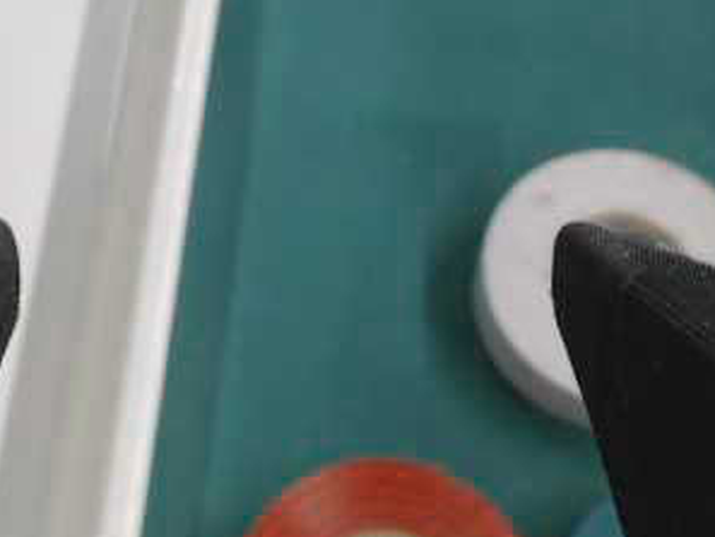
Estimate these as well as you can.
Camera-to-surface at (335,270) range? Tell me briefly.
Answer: 42.2 centimetres or so.
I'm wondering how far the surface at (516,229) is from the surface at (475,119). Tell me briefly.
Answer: Somewhere around 4.9 centimetres.
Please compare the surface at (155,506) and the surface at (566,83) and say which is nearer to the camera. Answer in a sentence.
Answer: That would be the surface at (155,506).
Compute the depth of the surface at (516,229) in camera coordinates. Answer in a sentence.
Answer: The depth is 41.2 centimetres.
